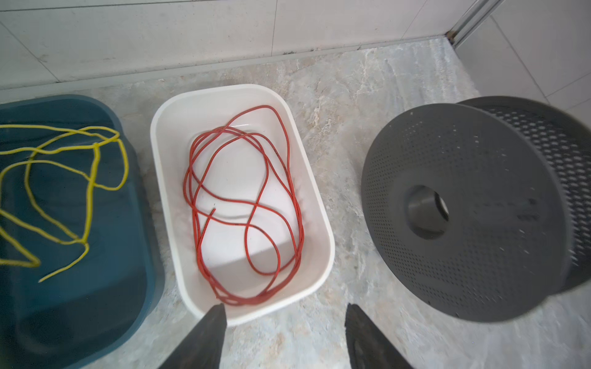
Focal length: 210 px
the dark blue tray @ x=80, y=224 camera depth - 243mm
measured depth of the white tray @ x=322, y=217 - 237mm
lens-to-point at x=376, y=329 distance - 75mm
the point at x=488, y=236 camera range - 162mm
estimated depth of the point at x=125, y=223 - 251mm
